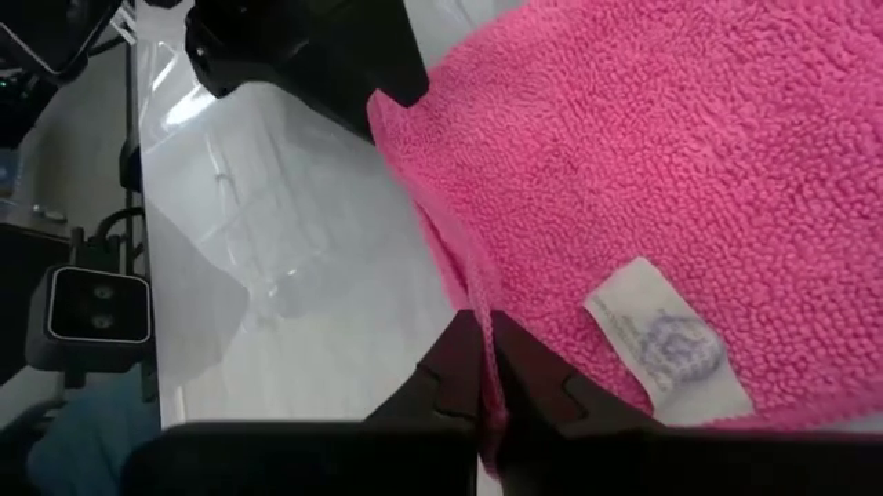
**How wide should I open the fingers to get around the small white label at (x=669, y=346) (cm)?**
I'd estimate 2.3 cm.

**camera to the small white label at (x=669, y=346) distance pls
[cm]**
The small white label at (x=669, y=346) sits about 11.9 cm away.

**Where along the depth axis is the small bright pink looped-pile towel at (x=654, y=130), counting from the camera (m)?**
It's roughly 0.140 m from the lens.

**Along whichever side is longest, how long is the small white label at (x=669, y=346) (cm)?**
close to 4.6 cm

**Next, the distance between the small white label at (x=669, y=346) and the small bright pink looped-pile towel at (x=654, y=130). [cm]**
6.8 cm or so.

